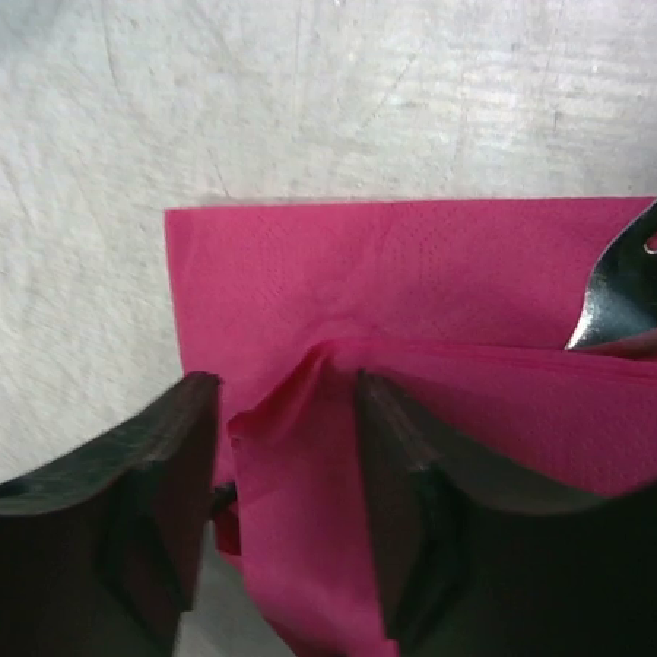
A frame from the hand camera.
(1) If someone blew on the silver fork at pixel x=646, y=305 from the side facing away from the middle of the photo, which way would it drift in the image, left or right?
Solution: left
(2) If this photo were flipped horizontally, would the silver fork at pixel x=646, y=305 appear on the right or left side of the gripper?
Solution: left
